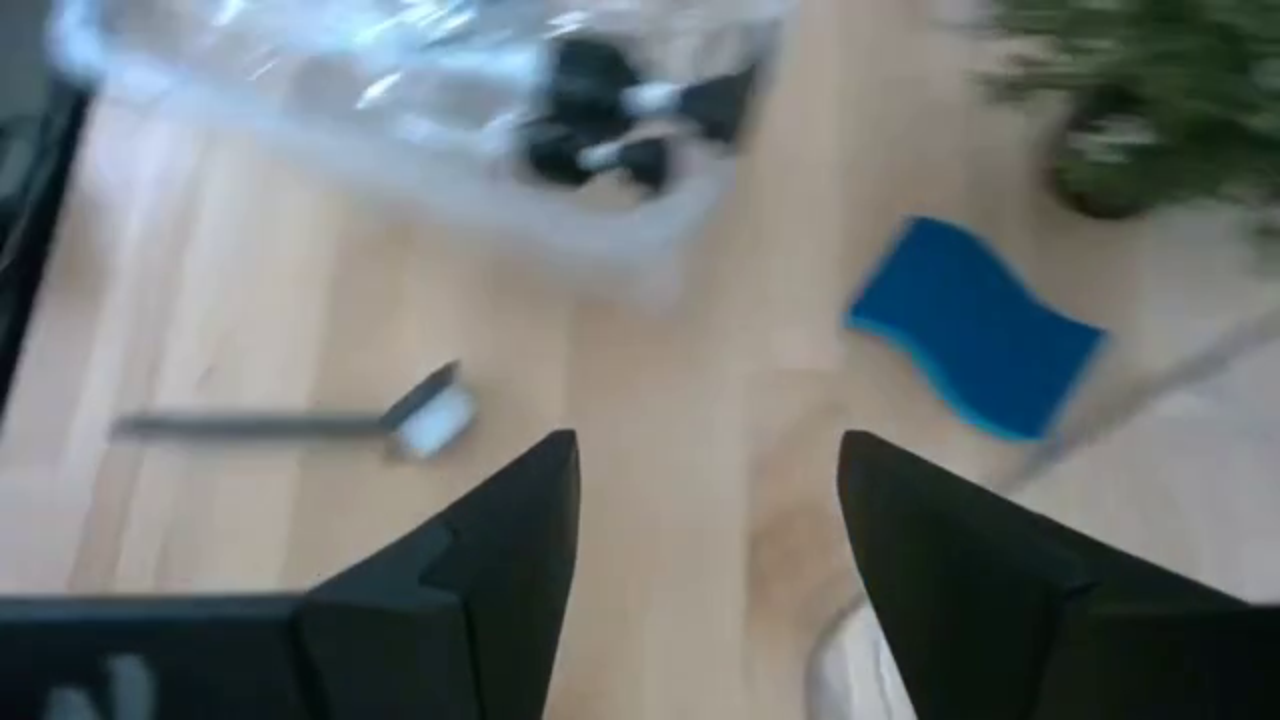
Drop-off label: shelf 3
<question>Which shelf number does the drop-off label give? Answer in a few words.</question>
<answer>Shelf 3</answer>
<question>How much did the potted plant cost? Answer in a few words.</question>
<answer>Can't tell from the photo.</answer>
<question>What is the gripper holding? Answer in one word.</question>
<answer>Nothing</answer>
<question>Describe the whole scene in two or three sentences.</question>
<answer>A black two-fingered gripper reaches over a light wooden surface. On it are a grey brush with white bristles, a wavy blue sponge and a clear plastic container with some black items inside. A green plant stands at the top right, and a white object is partly visible near the bottom right.</answer>
<question>In the real world, how wide is the sponge located at (979, 351)?</question>
<answer>2.8 in.</answer>
<question>Measure longest side of the sponge located at (979, 351).</question>
<answer>4.3 in.</answer>
